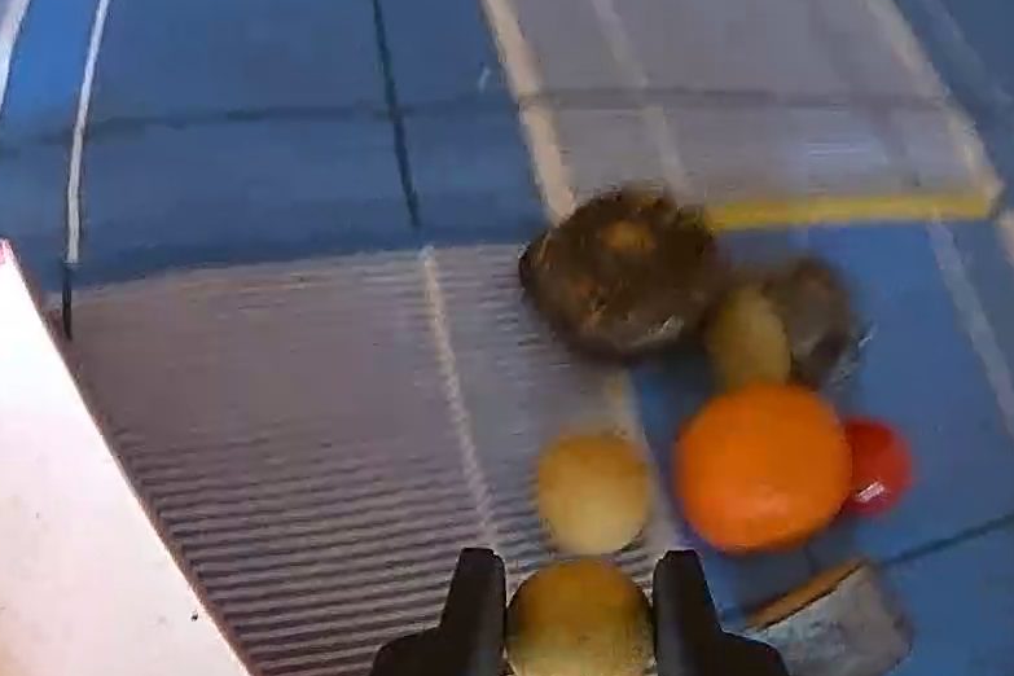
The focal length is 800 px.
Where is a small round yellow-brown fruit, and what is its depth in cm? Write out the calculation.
Location: (749, 334)
Opposite edges: (705, 342), (786, 330)
Size in the image = sqrt((786 - 705)^2 + (342 - 330)^2) = 82 px
True size: about 2.0 cm
Depth = focal length * true size / size in the image = 800 * 2.0 / 82 = 19.5 cm
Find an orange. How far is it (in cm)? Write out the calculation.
Location: (763, 469)
Opposite edges: (754, 384), (770, 548)
Size in the image = sqrt((770 - 754)^2 + (548 - 384)^2) = 165 px
True size: about 3.9 cm
Depth = focal length * true size / size in the image = 800 * 3.9 / 165 = 18.9 cm
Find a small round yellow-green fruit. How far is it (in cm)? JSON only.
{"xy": [576, 622], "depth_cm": 10.6}
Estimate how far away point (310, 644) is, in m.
0.162
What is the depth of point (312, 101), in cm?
22.3
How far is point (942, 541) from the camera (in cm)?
21.2
